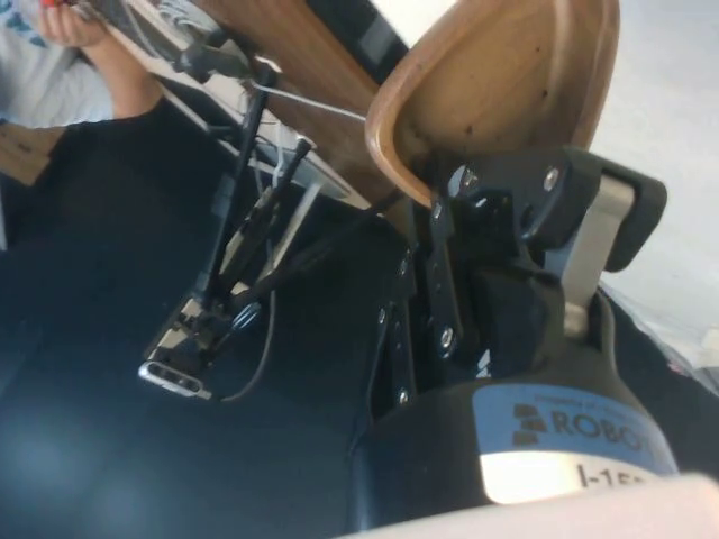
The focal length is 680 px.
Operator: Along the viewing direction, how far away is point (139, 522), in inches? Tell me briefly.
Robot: The z-distance from the camera to point (139, 522) is 69.5 in.
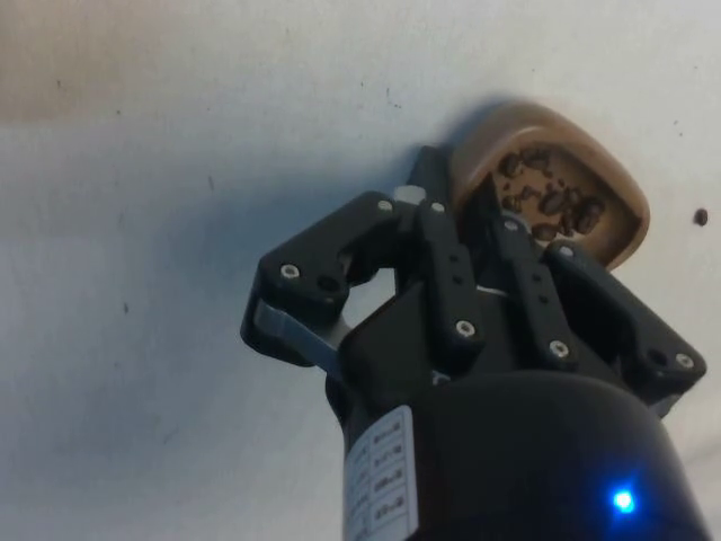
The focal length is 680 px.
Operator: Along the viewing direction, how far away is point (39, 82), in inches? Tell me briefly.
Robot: The z-distance from the camera to point (39, 82) is 9.0 in.
